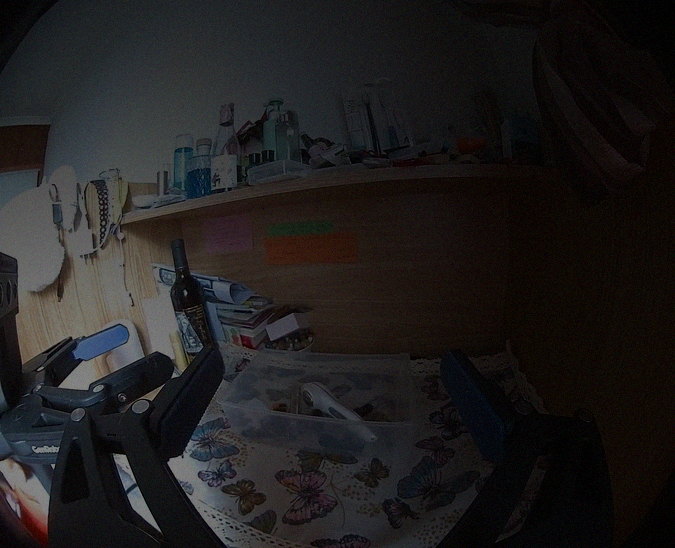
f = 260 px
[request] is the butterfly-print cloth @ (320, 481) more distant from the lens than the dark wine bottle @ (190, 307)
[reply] No
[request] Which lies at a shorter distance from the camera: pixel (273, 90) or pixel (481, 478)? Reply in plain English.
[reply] Pretty sure it's pixel (481, 478).
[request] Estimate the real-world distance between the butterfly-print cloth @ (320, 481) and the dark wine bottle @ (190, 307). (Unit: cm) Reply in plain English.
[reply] That's roughly 36.5 centimeters.
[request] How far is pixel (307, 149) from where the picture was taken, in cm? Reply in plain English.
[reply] About 41.2 centimeters from the camera.
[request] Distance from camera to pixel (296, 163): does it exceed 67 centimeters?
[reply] No
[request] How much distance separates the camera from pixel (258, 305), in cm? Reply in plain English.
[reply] Looks like 53.7 centimeters.
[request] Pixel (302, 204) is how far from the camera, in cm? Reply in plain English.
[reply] It's about 52.0 centimeters away.
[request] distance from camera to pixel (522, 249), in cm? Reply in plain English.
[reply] I'd estimate 36.5 centimeters.
